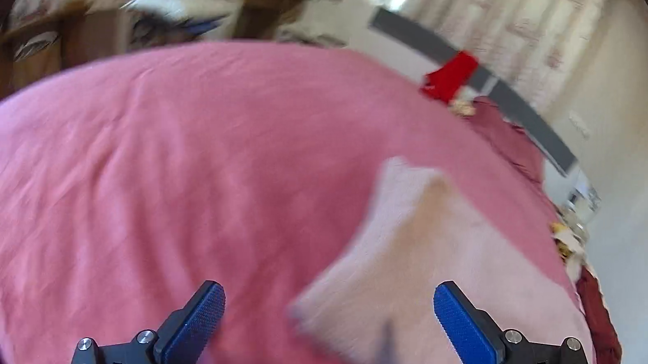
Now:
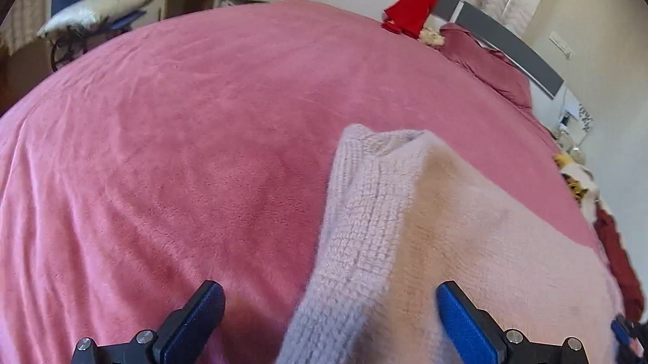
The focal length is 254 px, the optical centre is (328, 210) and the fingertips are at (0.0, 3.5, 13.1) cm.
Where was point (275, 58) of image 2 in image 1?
[320, 97]
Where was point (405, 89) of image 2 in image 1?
[425, 147]
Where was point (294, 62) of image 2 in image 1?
[334, 103]
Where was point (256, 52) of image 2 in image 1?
[305, 89]
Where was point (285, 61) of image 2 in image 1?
[327, 101]
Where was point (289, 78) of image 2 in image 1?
[326, 116]
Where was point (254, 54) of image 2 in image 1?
[304, 91]
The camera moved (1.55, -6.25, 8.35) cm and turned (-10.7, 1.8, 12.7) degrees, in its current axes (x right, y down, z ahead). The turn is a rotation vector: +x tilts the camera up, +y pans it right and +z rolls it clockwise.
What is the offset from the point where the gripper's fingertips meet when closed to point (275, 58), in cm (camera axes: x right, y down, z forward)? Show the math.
In image 1: (320, 97)
Lens distortion: too large to triangulate
Depth by eye ≈ 23.8 cm
Right of the camera ≈ -5.8 cm
Down from the camera ≈ -16.7 cm
Offset = (right, down, depth) − fingertips = (-5.8, -16.7, 23.8) − (0.0, 3.5, 13.1) = (-5.8, -20.2, 10.7) cm
Between the fingers? no
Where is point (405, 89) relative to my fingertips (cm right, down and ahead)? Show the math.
In image 1: (425, 147)
Lens distortion: too large to triangulate
Depth by eye ≈ 29.1 cm
Right of the camera ≈ 10.0 cm
Down from the camera ≈ -15.6 cm
Offset = (right, down, depth) − fingertips = (10.0, -15.6, 29.1) − (0.0, 3.5, 13.1) = (10.0, -19.1, 16.0) cm
Between the fingers? no
